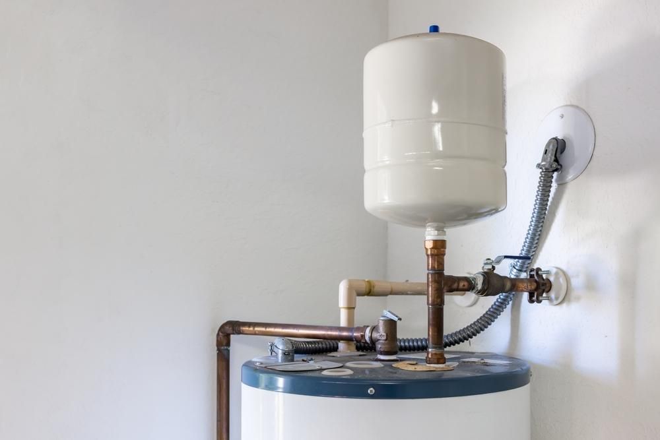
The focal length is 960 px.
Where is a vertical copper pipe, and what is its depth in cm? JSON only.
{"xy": [435, 299], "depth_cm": 159.8}
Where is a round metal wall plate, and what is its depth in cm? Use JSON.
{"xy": [573, 136], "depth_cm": 175.0}
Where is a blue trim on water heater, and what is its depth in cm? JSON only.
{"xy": [396, 379], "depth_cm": 146.4}
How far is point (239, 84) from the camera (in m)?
2.011
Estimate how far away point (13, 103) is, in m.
1.718
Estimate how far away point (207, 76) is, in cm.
196.3
